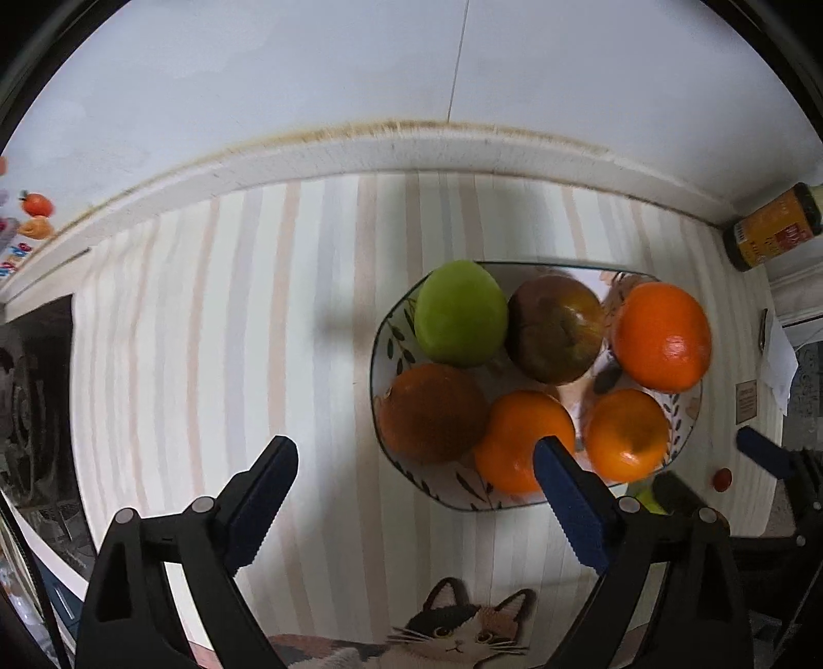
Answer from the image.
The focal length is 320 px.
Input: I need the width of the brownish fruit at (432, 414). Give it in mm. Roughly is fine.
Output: 54 mm
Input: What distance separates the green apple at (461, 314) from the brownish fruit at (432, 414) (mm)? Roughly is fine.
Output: 50 mm
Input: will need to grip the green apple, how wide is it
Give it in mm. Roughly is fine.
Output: 48 mm
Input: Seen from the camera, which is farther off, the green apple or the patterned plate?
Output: the patterned plate
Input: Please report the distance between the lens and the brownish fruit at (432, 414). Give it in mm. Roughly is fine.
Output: 147 mm
